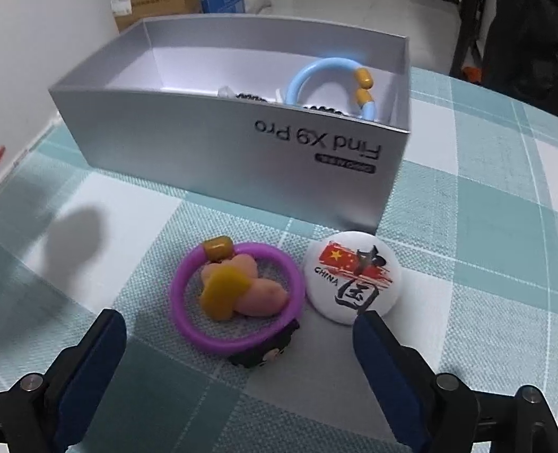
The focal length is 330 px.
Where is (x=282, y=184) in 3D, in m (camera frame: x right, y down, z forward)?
(0.002, -0.018, 0.141)

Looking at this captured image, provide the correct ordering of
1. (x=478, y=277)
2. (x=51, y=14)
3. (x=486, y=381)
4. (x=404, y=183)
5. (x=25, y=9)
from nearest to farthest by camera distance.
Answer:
(x=486, y=381)
(x=478, y=277)
(x=404, y=183)
(x=25, y=9)
(x=51, y=14)

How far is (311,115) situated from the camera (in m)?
0.108

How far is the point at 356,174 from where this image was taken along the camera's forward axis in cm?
12.2

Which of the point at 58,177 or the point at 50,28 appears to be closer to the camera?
the point at 58,177

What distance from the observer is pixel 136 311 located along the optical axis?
13.1 cm

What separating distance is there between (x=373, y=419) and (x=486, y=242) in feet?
0.342

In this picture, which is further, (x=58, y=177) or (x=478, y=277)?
(x=58, y=177)

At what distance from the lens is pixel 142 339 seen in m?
0.123

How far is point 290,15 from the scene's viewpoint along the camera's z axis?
135.9 centimetres

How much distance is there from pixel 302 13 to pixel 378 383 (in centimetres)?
169.1

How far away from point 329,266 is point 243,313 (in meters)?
0.041

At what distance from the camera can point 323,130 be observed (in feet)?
0.365

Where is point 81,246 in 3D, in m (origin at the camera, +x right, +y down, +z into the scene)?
(-0.105, 0.011, 0.151)

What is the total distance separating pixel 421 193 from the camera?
0.166 m

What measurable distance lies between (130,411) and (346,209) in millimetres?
124

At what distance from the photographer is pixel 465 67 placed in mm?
884

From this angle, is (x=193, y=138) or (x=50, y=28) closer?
(x=193, y=138)

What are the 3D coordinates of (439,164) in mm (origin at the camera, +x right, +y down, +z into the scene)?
(98, -36, 178)

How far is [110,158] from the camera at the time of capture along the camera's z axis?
0.172 m

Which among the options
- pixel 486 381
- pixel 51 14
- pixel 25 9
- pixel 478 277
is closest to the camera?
pixel 486 381

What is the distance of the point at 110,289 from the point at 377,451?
13.4cm

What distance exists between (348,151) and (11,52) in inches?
39.32
